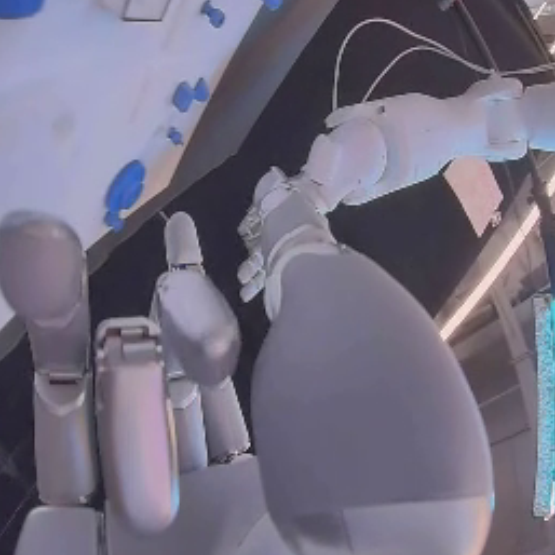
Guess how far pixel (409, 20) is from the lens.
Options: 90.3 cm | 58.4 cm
58.4 cm
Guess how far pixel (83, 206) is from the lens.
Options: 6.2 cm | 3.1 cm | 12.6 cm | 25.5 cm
25.5 cm
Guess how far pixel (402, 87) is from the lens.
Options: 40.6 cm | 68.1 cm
68.1 cm
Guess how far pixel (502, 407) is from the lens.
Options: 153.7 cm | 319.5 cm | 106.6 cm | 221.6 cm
221.6 cm
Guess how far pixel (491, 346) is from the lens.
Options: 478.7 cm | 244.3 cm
244.3 cm
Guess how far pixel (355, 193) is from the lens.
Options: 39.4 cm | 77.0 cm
39.4 cm
